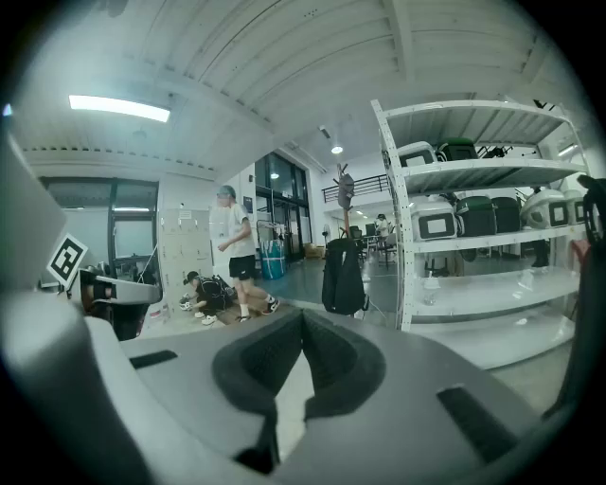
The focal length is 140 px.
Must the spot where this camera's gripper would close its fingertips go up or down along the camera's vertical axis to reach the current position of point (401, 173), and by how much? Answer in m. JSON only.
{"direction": "up", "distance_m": 0.418}

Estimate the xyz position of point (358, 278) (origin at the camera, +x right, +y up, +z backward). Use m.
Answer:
(0.378, -0.259, -0.912)

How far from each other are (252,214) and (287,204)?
203.5 cm

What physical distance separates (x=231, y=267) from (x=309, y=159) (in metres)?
6.343

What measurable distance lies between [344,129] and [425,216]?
5557mm

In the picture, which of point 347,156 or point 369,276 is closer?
point 369,276

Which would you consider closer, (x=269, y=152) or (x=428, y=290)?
(x=428, y=290)

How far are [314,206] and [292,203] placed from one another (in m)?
1.355

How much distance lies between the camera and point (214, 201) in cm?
286.5

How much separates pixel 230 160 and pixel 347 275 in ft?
9.426

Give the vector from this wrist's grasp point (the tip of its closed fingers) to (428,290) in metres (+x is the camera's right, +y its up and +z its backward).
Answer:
(0.703, -0.222, -0.508)

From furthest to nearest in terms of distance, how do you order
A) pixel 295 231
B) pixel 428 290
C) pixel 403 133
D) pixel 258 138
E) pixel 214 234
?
pixel 295 231 > pixel 214 234 > pixel 258 138 > pixel 403 133 > pixel 428 290

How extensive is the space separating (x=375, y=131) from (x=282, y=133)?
502.4 centimetres

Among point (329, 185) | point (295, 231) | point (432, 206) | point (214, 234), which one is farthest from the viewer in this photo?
point (329, 185)

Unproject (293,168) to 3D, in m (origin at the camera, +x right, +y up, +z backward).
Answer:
(-0.426, 3.320, -6.120)

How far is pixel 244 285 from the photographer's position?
1510mm

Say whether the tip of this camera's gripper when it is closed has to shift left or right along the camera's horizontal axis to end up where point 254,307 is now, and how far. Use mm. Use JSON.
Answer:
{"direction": "left", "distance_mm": 686}

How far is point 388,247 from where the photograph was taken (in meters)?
2.984

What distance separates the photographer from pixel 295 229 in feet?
18.994

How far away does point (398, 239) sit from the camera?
1.139 meters

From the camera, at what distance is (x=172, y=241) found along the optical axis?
1.823 metres

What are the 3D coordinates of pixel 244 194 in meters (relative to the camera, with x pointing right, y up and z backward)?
(-1.534, 1.225, -3.560)

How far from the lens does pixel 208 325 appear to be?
159.5 cm

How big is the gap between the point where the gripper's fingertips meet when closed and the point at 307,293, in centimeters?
215.4

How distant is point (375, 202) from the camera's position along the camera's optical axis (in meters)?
6.065

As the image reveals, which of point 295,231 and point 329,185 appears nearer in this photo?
point 295,231

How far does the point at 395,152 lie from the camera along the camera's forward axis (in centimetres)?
65.2
